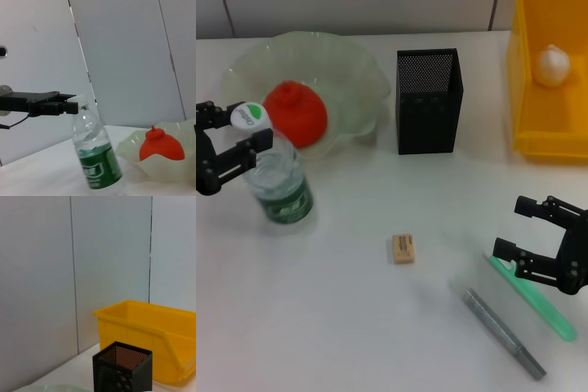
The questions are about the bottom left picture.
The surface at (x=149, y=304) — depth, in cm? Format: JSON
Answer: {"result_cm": 63.0}
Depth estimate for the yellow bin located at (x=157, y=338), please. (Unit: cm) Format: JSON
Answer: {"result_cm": 48.1}
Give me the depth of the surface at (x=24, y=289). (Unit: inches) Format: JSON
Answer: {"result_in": 19.0}
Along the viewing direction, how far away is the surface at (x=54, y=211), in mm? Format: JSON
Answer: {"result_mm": 520}
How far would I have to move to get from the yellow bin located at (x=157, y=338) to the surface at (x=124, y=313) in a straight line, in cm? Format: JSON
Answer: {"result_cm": 18.6}
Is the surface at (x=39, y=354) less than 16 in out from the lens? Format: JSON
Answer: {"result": false}
